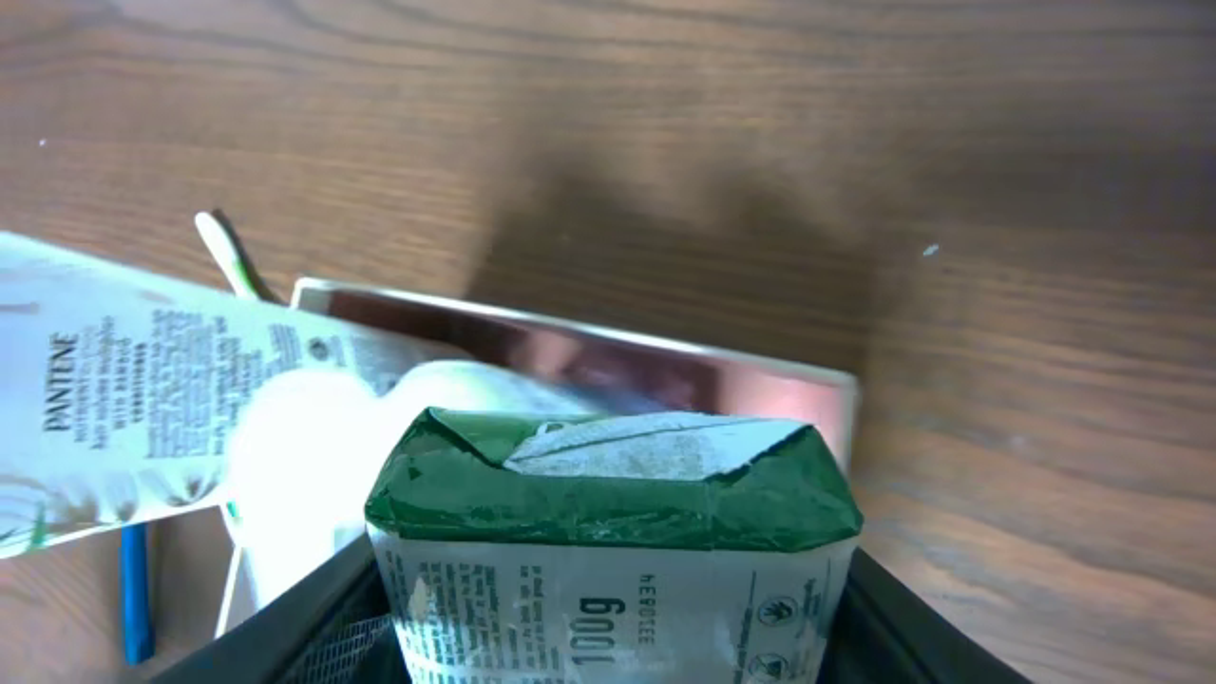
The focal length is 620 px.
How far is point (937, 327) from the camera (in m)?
0.220
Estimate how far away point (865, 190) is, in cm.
23.5
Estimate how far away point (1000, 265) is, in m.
0.214
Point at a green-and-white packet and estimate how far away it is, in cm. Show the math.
Location: (608, 542)
Opposite edges: (373, 545), (855, 545)
Size in pixels = 855 - 373 = 482 px
Real size: about 5.3 cm
Depth = focal length * real size / size in pixels = 620 * 5.3 / 482 = 6.8 cm
